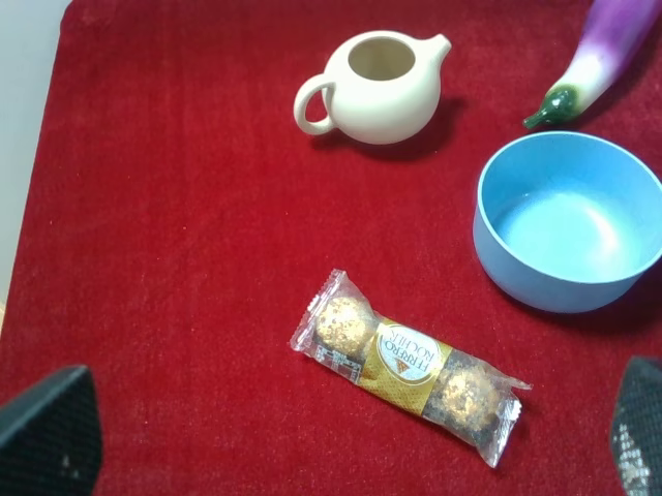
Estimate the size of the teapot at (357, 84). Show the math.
Physical size ≈ 9.9 cm
Edge pixels: (305, 81), (440, 91)
Apparent size = √((440 - 305)² + (91 - 81)²) = 135 px
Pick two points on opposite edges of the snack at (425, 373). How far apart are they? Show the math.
Physical size ≈ 13.4 cm
Edge pixels: (309, 305), (514, 426)
Apparent size = √((514 - 309)² + (426 - 305)²) = 238 px
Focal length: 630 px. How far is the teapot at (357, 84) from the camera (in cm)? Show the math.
Distance = focal length × physical size / apparent size = 630 × 9.9 / 135 = 46.2 cm
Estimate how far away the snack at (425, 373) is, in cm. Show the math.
Distance = focal length × physical size / apparent size = 630 × 13.4 / 238 = 35.5 cm
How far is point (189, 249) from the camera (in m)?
0.44
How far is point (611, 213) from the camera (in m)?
0.42
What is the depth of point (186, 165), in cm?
47.9
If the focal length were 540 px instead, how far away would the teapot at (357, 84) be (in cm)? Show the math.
Distance = focal length × physical size / apparent size = 540 × 9.9 / 135 = 39.6 cm
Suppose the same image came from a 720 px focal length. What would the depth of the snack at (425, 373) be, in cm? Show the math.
Distance = focal length × physical size / apparent size = 720 × 13.4 / 238 = 40.5 cm
